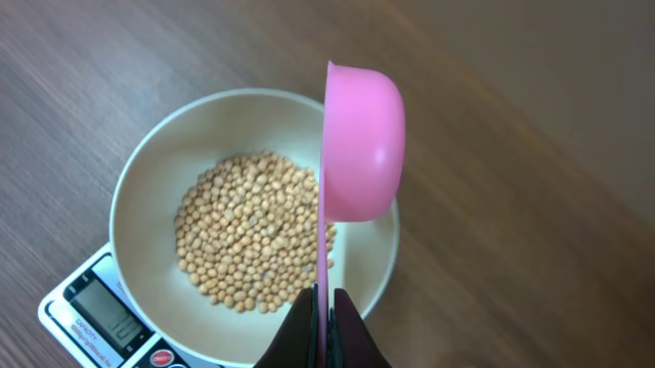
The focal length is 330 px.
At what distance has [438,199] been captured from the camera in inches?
13.75

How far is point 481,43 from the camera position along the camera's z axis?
1.430ft

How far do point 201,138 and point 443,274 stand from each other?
0.252m

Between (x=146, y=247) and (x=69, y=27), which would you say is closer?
(x=146, y=247)

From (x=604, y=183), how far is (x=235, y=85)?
1.492 ft

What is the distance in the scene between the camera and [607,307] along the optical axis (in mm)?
354

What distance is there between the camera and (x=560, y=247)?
36.5cm

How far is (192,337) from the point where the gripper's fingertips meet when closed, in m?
0.119

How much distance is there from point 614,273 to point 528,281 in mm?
120

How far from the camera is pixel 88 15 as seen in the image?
0.326 m

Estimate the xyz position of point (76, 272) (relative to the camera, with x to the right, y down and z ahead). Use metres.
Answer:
(-0.180, 0.065, 0.239)

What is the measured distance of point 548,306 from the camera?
337 mm

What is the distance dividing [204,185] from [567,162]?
0.427 meters

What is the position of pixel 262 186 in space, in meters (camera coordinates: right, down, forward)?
(-0.048, 0.002, 0.256)

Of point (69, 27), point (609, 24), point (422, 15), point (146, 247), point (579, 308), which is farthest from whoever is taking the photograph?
point (609, 24)

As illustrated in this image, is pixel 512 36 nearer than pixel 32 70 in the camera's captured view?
No

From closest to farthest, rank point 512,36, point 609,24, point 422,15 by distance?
point 422,15 → point 512,36 → point 609,24

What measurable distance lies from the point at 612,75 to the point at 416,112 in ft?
1.143

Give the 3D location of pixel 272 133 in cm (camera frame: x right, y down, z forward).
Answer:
(-3.8, -3.7, 24.9)

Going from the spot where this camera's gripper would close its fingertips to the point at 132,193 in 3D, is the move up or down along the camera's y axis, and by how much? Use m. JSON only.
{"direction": "up", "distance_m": 0.029}

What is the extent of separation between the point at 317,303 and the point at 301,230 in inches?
6.75

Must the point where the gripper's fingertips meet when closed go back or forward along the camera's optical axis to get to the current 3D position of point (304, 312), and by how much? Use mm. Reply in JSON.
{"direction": "back", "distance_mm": 19}

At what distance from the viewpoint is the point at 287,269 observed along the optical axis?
24.6 cm

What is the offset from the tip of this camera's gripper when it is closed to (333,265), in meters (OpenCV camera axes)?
(0.007, 0.028, 0.158)

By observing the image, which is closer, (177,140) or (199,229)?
(177,140)

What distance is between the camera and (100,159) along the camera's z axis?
0.931ft

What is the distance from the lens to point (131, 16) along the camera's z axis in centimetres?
33.7
